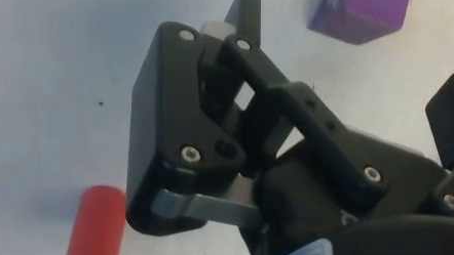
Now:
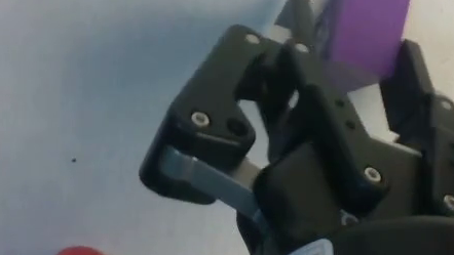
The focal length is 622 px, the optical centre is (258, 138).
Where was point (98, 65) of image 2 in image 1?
[124, 13]
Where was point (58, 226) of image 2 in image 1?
[84, 166]
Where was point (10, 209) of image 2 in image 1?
[41, 149]
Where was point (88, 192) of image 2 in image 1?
[113, 134]
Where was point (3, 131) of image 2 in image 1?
[36, 75]
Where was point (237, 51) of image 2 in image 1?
moved
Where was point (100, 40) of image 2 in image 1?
out of view
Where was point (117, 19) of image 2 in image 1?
out of view
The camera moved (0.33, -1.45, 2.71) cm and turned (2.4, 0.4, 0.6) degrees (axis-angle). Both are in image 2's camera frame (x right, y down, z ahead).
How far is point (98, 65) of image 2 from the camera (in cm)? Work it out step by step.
Match in image 1: (124, 13)
Lens distortion: small
Without the rotation = (124, 13) rotated by (-2.4, -0.4, -0.6) degrees = (119, 41)
Parallax in y = 41 - 65 = -24 px
Pixels from centre = 41 - 138 = -97 px
Depth = (focal length · move down - pixels from centre · move ahead) / parallax = (622 · (-1.45) - (-97) · 2.71) / (-24) = (-901.9 - (-262.87)) / (-24) = -639.03 / (-24) = 26.6 cm
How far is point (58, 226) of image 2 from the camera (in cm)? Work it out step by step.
Match in image 1: (84, 166)
Lens distortion: small
Without the rotation = (84, 166) rotated by (-2.4, -0.4, -0.6) degrees = (79, 194)
Parallax in y = 194 - 226 = -32 px
Pixels from centre = 194 - 138 = 56 px
Depth = (focal length · move down - pixels from centre · move ahead) / parallax = (622 · (-1.45) - 56 · 2.71) / (-32) = (-901.9 - 151.76) / (-32) = -1053.66 / (-32) = 32.9 cm
